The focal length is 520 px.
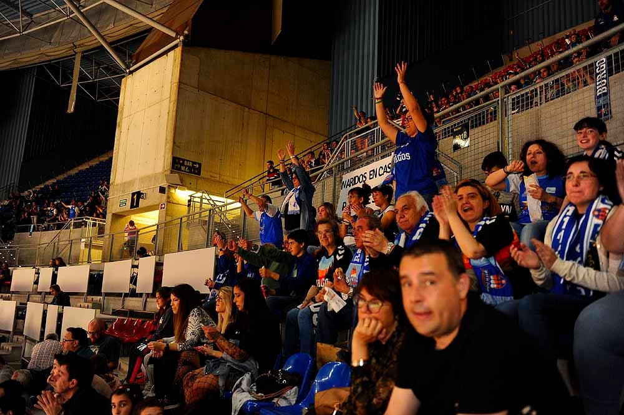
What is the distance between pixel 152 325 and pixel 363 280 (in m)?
5.23

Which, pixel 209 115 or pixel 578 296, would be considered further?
pixel 209 115

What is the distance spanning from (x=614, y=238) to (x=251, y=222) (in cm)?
703

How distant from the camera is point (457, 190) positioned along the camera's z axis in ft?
9.78

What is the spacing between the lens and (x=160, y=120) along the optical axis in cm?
1447

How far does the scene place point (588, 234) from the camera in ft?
7.92

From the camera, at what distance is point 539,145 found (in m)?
3.68

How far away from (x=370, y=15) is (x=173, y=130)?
5.97 metres

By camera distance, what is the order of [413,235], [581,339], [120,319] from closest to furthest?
[581,339] < [413,235] < [120,319]

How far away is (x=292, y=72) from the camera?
1591 cm

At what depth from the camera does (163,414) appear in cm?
361

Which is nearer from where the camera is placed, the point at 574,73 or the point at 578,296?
the point at 578,296

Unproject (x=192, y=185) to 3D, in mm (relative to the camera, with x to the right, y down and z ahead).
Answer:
(-3261, -613, 14141)

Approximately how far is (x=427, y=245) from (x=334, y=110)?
13122 mm

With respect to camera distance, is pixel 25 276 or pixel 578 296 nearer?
pixel 578 296

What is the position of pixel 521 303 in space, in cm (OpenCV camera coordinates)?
(92, 42, 228)

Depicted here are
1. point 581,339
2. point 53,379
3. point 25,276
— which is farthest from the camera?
point 25,276

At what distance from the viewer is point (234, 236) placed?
9094mm

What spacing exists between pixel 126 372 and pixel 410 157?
174 inches

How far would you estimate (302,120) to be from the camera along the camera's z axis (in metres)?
16.2

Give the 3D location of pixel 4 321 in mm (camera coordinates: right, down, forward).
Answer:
(-6830, 2519, 11492)

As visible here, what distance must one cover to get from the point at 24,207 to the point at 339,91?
45.9 ft

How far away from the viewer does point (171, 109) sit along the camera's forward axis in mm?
14172
